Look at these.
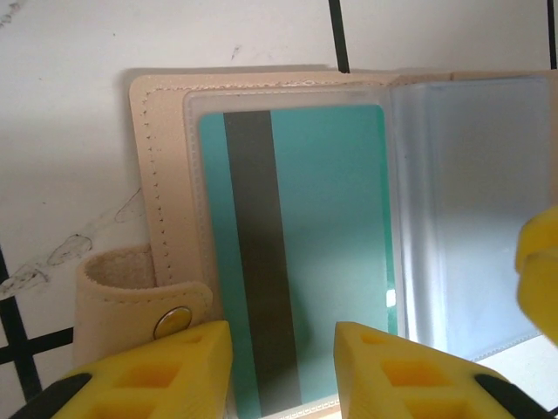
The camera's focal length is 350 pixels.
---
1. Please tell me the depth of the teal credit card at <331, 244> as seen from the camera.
10.1 centimetres
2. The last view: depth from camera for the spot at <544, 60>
13.7 centimetres
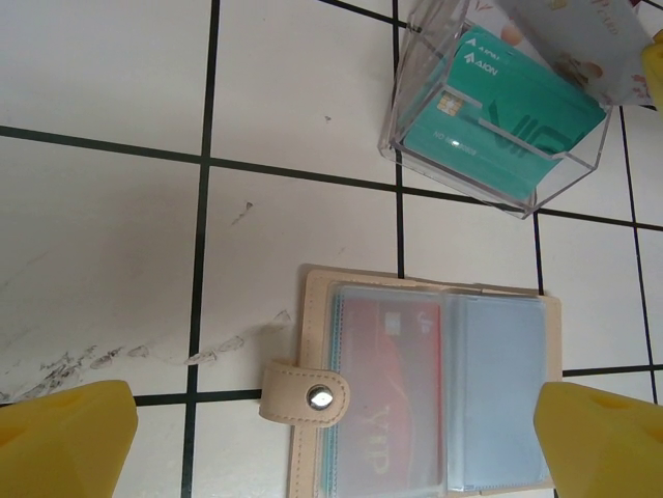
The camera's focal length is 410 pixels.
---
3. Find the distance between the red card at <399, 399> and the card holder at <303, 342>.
5.4 centimetres
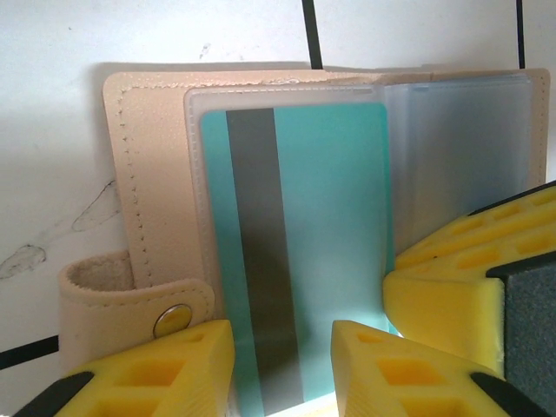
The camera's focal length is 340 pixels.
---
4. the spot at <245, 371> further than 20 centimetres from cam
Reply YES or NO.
NO
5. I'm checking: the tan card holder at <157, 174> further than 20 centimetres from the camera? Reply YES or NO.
NO
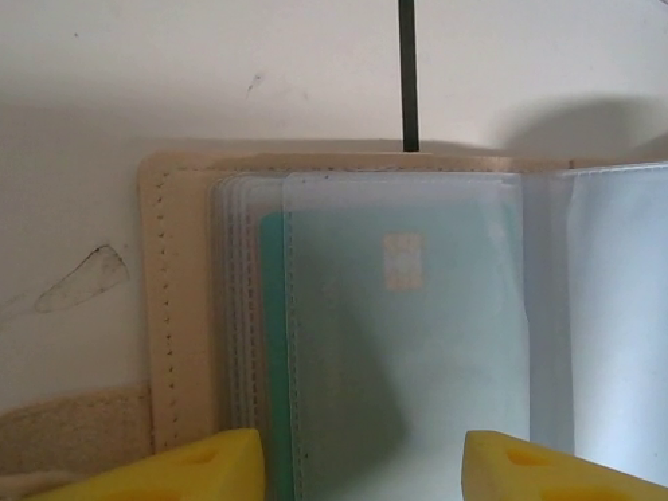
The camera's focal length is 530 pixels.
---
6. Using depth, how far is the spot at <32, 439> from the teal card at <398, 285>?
6.8 centimetres
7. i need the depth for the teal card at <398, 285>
10.3 centimetres
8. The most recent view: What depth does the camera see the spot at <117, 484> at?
7.1 centimetres
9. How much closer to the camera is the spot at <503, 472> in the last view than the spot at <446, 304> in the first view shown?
4.5 centimetres
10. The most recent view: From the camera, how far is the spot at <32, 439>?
8.8 centimetres
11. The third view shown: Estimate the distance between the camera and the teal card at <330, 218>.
9.8 centimetres
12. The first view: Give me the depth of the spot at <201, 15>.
9.0 centimetres
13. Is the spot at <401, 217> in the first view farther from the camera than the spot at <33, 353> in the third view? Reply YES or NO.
YES
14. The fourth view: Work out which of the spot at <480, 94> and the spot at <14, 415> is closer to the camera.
The spot at <14, 415>
